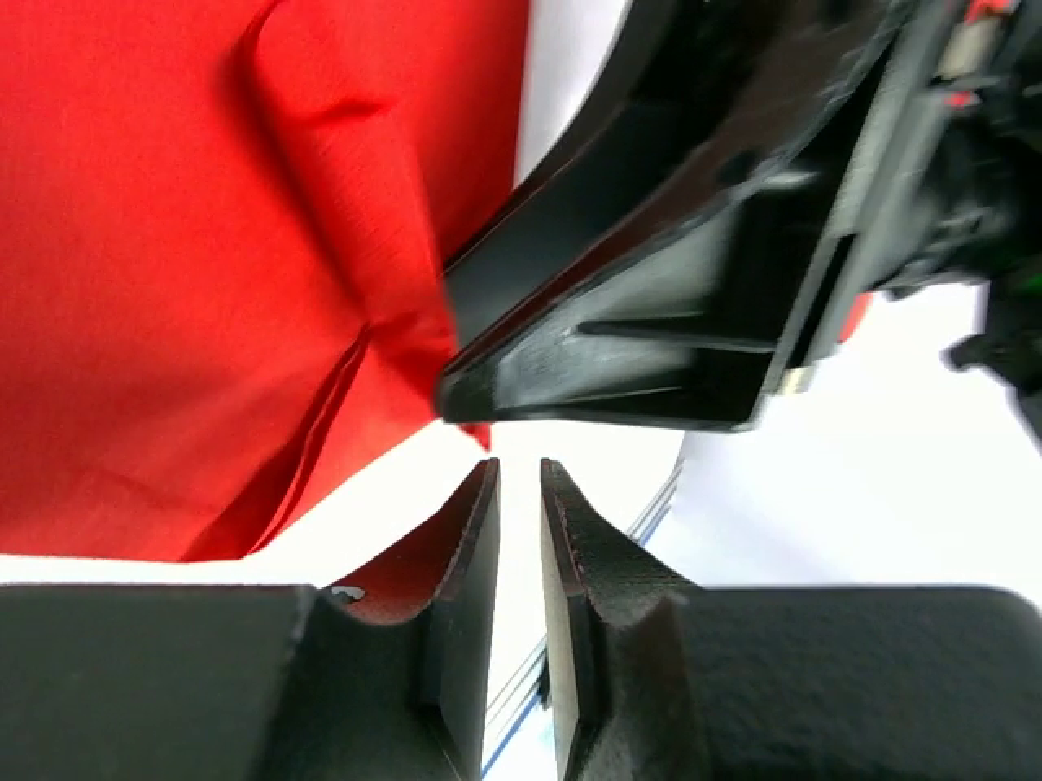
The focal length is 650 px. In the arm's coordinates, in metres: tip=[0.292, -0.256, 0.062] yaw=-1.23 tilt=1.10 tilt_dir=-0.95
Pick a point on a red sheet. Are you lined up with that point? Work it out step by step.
Red sheet: at (245, 183)
Where the gripper would land if lowered vertically: (347, 401)
Gap right in the image ~ -0.011 m
Gap up in the image ~ 0.059 m
Image right, in the arm's axes = (cos(yaw), sin(yaw)) = (cos(-1.23), sin(-1.23)) = (0.334, -0.942)
Image up, in the arm's axes = (-sin(yaw), cos(yaw)) = (0.942, 0.334)
Move = gap right * image right + gap up * image up = -0.011 * (0.334, -0.942) + 0.059 * (0.942, 0.334) = (0.052, 0.030) m
Goal = tip + move = (0.292, -0.256) + (0.052, 0.030) = (0.344, -0.226) m
Length of the move = sqrt(0.052**2 + 0.030**2) = 0.060 m
Lined up (within 0.02 m)? 0.060 >= 0.02, so no
